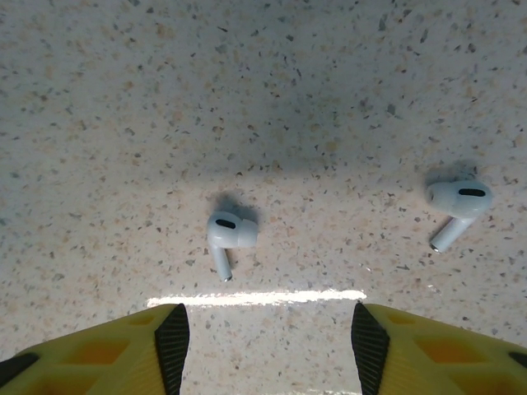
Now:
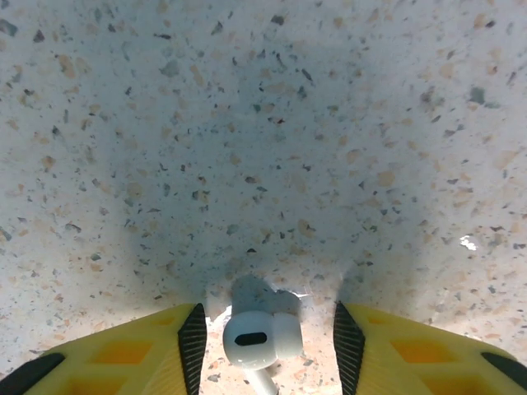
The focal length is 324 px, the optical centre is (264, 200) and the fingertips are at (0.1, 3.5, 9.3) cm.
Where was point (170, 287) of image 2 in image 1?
[180, 188]
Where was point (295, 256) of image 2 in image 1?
[266, 184]
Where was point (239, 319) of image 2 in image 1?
[220, 213]
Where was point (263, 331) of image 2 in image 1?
[234, 223]
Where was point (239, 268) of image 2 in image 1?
[228, 184]
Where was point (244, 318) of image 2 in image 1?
[224, 213]
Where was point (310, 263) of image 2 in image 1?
[274, 191]
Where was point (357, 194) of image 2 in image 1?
[312, 152]
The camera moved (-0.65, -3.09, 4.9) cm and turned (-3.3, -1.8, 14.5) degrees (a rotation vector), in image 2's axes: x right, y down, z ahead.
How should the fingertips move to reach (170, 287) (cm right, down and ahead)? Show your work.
Match in image 1: (180, 188)
Lens distortion: small
Without the rotation = (180, 188) rotated by (3.3, 1.8, -14.5) degrees = (188, 190)
Parallax in y = 190 - 287 = -97 px
Pixels from centre = 190 - 200 = -10 px
Depth = (focal length * move down - pixels from centre * move ahead) / parallax = (324 * (-3.09) - (-10) * 4.9) / (-97) = (-1001.16 - (-49)) / (-97) = -952.16 / (-97) = 9.8 cm
Right of the camera = (x - centre x) * depth / focal length = (170 - 264) * 9.8 / 324 = -2.8 cm
Down from the camera = (y - centre y) * depth / focal length = (287 - 200) * 9.8 / 324 = 2.6 cm
Offset = (right, down, depth) - fingertips = (-2.8, 2.6, 9.8) - (0.1, 3.5, 9.3) = (-2.9, -0.9, 0.5) cm
If I closed now, would that point be between the fingertips? maybe
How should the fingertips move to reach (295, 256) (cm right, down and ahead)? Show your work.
Match in image 1: (266, 184)
Lens distortion: small
Without the rotation = (266, 184) rotated by (3.3, 1.8, -14.5) degrees = (270, 164)
Parallax in y = 164 - 256 = -92 px
Pixels from centre = 164 - 200 = -36 px
Depth = (focal length * move down - pixels from centre * move ahead) / parallax = (324 * (-3.09) - (-36) * 4.9) / (-92) = (-1001.16 - (-176.4)) / (-92) = -824.76 / (-92) = 9.0 cm
Right of the camera = (x - centre x) * depth / focal length = (295 - 264) * 9.0 / 324 = 0.9 cm
Down from the camera = (y - centre y) * depth / focal length = (256 - 200) * 9.0 / 324 = 1.6 cm
Offset = (right, down, depth) - fingertips = (0.9, 1.6, 9.0) - (0.1, 3.5, 9.3) = (0.8, -1.9, -0.3) cm
If I closed now, would that point be between the fingertips? no
